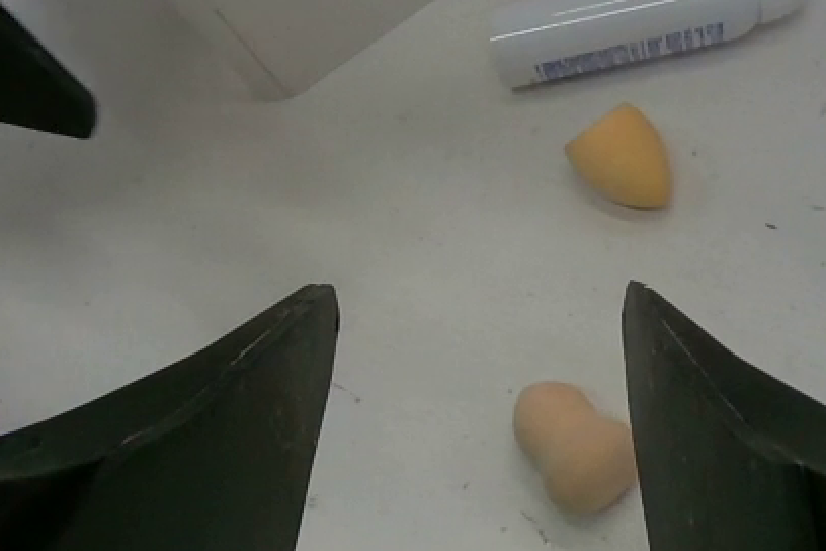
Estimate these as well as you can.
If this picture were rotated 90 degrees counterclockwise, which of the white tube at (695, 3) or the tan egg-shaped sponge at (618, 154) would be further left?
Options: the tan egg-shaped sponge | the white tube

the white tube

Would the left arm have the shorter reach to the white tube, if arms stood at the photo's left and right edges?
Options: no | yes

no

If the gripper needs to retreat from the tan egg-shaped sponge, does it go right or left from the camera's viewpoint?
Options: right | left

left

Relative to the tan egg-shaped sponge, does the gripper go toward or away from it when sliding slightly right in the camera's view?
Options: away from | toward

toward

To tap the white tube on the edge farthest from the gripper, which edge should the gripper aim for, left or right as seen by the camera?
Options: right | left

right

